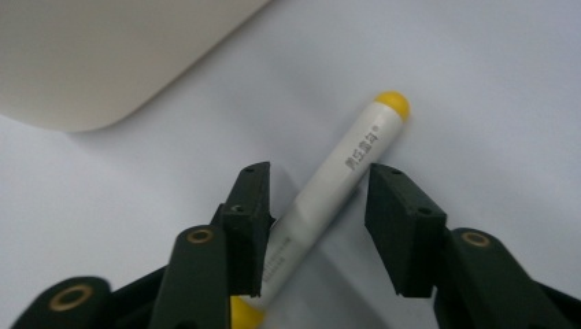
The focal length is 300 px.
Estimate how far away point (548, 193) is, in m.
0.11
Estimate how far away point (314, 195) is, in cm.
10.5
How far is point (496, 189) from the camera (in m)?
0.11
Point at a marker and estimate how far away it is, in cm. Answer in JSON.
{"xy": [298, 230], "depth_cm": 10.2}
